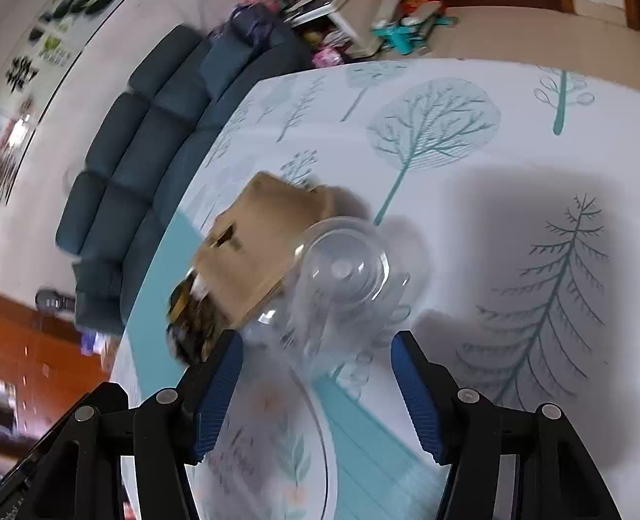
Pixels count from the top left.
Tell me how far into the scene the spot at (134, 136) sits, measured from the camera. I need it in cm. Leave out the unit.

164

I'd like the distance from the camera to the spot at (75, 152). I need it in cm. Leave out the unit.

156

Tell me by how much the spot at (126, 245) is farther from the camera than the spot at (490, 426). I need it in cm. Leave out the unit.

172

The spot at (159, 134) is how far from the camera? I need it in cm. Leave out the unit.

169

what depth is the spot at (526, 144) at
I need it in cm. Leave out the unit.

14

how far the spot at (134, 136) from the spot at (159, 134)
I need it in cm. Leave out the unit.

19

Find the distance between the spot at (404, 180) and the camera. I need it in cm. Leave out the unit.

18

